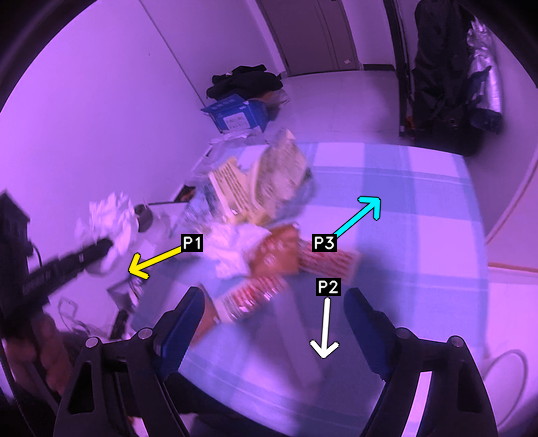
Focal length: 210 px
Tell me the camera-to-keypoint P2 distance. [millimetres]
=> 143
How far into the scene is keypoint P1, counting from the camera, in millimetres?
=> 752
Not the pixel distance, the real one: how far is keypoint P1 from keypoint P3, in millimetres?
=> 939
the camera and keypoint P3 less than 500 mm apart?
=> Yes.
